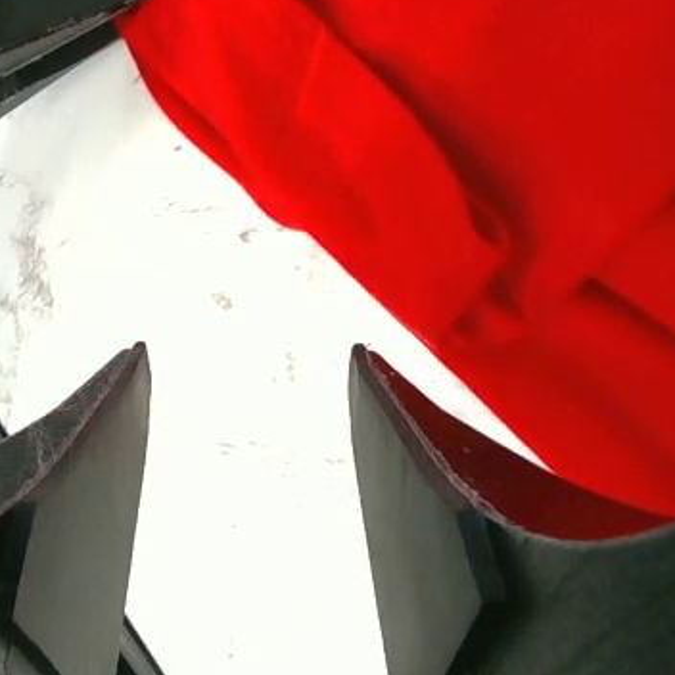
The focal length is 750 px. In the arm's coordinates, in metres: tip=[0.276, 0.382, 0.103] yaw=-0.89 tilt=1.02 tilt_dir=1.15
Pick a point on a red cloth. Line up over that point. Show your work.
Red cloth: pixel (535, 52)
Going straight down, the gripper lands at: (410, 338)
Error right in the picture ≈ 0.033 m
Error up in the picture ≈ 0.076 m
Picture right, in the arm's axes = (cos(yaw), sin(yaw)) = (cos(-0.89), sin(-0.89)) = (0.629, -0.777)
Picture up, in the arm's axes = (-sin(yaw), cos(yaw)) = (0.777, 0.629)
Move = error right * picture right + error up * picture up = 0.033 * (0.629, -0.777) + 0.076 * (0.777, 0.629) = (0.080, 0.022) m
New position = tip + move = (0.276, 0.382) + (0.080, 0.022) = (0.356, 0.404) m
Distance to move = sqrt(0.080^2 + 0.022^2) = 0.083 m
Lined up already (within 0.02 m)? 0.083 >= 0.02, so no
